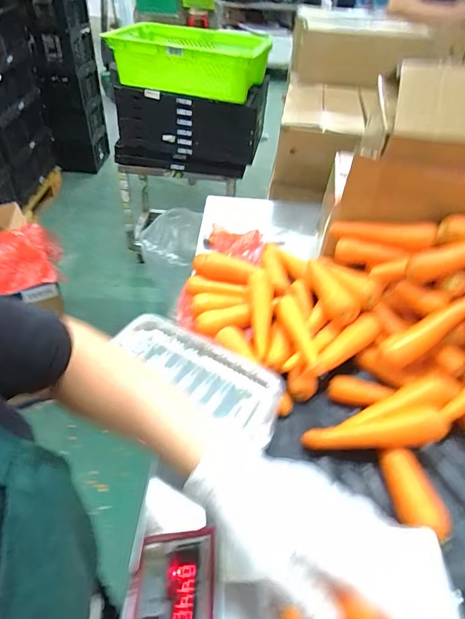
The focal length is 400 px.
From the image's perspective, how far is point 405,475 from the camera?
53.3 cm

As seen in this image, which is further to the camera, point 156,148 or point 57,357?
point 156,148

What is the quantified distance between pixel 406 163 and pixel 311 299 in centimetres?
29.9

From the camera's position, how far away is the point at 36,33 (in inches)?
88.84

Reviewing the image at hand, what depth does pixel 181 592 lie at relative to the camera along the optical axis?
1.313 feet

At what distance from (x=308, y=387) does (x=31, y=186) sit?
220.2 cm

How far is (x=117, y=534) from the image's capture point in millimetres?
571

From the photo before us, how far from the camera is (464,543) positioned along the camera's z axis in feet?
1.695

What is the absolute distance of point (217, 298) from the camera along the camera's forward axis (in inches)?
29.92

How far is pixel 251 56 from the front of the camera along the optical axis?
1.507 m

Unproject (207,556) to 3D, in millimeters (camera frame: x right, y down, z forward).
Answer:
(-26, 255, 414)

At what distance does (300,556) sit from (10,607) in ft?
0.646

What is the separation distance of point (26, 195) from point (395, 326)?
7.116 feet

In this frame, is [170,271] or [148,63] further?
[170,271]

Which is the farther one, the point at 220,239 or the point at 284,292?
the point at 220,239

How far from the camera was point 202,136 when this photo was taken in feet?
5.275

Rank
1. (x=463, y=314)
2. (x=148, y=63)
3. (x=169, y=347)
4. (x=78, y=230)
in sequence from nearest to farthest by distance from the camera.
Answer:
(x=169, y=347)
(x=463, y=314)
(x=148, y=63)
(x=78, y=230)

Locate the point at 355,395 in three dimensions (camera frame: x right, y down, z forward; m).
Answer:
(0.197, 0.137, 0.641)

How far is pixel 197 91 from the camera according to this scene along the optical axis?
152.0 cm

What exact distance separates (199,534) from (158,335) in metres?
0.270

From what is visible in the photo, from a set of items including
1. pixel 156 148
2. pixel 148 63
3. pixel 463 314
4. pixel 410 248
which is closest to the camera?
pixel 463 314

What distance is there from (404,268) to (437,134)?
0.226 m

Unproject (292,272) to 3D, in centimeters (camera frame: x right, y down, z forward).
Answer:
(12.6, -7.8, 85.1)
